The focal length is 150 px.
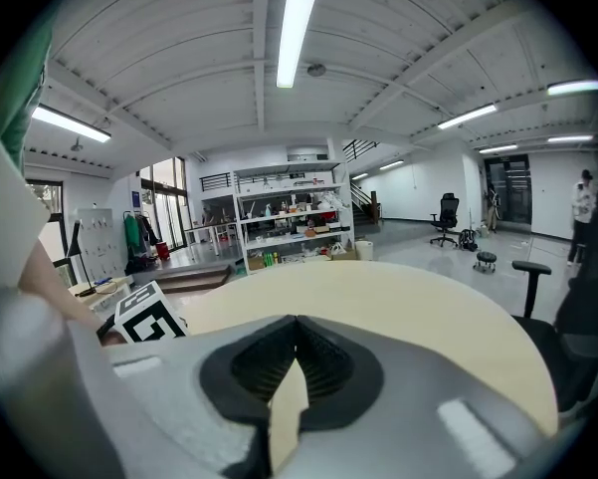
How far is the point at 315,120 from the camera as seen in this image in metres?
2.56

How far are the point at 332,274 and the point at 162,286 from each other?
3.33 meters

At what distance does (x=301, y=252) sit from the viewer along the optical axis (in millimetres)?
2858

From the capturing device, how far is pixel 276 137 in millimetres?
2590

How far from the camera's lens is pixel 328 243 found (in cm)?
283.7

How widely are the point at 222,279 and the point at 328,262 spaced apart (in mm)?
2280

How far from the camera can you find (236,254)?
10.291ft

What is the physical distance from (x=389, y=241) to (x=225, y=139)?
4293 mm

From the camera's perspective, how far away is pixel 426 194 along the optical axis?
3.74 meters

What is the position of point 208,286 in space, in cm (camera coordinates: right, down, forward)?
(-154.7, 79.9, 226.1)

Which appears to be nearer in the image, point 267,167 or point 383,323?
point 383,323

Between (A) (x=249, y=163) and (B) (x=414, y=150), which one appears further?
(A) (x=249, y=163)

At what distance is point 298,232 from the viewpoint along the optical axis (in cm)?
273.7

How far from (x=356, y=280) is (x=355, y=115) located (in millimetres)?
3296

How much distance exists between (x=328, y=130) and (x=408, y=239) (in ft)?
10.49

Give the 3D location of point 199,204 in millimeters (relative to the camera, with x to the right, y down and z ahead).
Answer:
(-3926, -1386, 5189)

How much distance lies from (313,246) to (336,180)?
1.41m

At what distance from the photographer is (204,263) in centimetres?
277.5

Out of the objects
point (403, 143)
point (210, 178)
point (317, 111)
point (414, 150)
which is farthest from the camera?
point (210, 178)

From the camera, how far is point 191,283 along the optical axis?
229.2 cm

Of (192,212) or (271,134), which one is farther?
(192,212)

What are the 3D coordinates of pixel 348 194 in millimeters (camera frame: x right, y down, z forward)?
(934, -843, 2675)

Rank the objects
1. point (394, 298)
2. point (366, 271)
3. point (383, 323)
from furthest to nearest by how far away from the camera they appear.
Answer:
point (366, 271) → point (394, 298) → point (383, 323)
